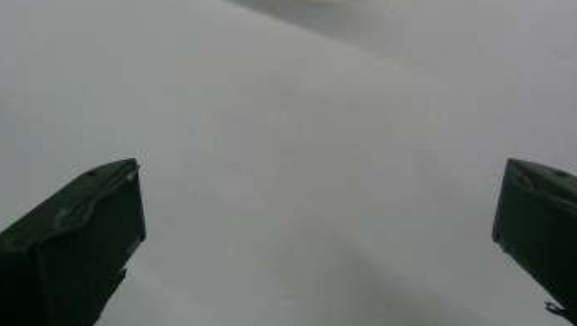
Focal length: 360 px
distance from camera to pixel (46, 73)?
0.200 metres.
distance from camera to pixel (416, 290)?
0.137 metres.
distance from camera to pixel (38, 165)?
0.169 metres.
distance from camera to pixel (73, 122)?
0.181 metres.
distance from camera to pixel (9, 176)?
0.166 metres.
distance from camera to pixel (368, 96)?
0.183 metres.
